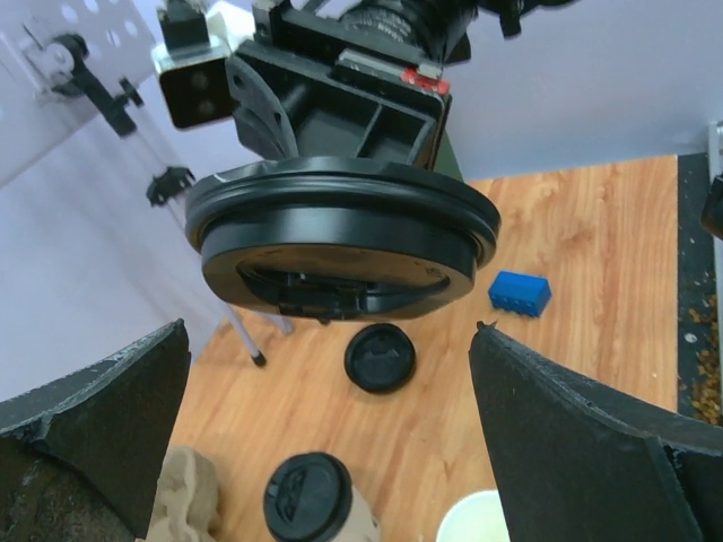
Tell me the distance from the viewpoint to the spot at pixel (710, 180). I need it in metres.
Approximately 0.666 meters.

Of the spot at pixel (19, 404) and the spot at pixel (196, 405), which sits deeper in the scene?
The spot at pixel (196, 405).

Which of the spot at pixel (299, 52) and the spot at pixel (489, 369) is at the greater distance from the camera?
The spot at pixel (299, 52).

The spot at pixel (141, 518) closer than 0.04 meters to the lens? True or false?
False.

